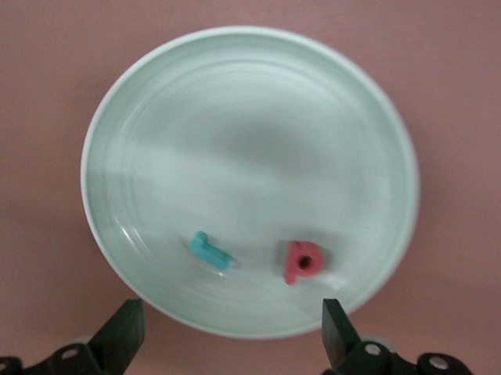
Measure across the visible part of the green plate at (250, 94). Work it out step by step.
True size ~ 19.5 cm
Edge pixels: (249, 27), (249, 337)
Apparent size = 337 - 27 = 310 px
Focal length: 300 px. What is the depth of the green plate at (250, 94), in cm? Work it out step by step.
Distance = focal length * true size / apparent size = 300 * 19.5 / 310 = 18.9 cm
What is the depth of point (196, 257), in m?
0.22
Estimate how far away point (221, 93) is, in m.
0.18
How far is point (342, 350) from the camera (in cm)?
11.5
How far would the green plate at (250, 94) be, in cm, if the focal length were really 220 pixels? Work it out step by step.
Distance = focal length * true size / apparent size = 220 * 19.5 / 310 = 13.8 cm
